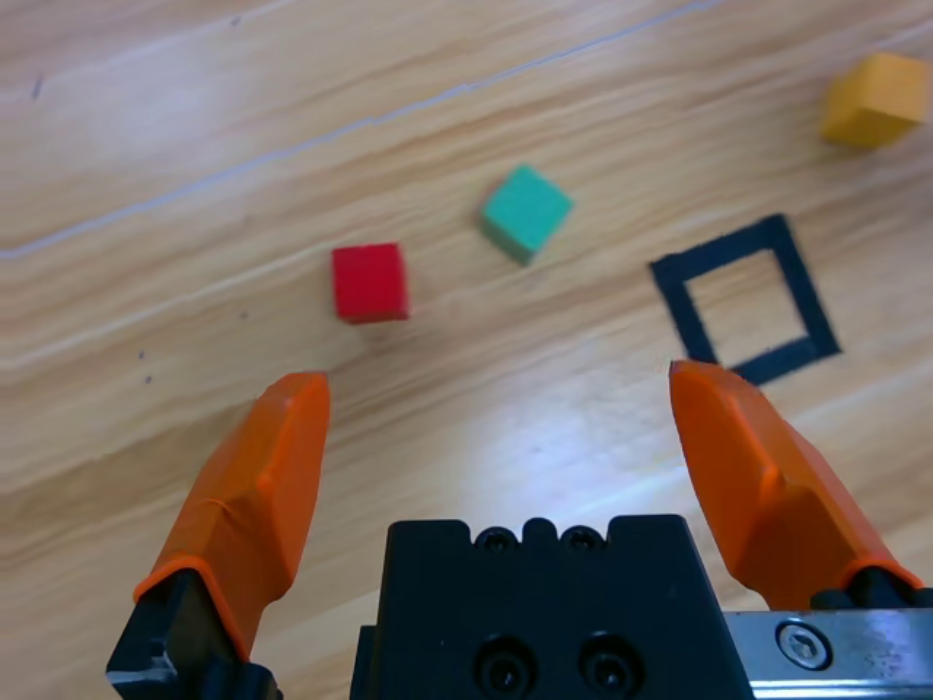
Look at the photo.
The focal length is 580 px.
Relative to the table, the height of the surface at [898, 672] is 30.2 cm.
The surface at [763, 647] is 29.9 cm above the table.
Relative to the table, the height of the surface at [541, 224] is 4.0 cm.
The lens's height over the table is 36.7 cm.
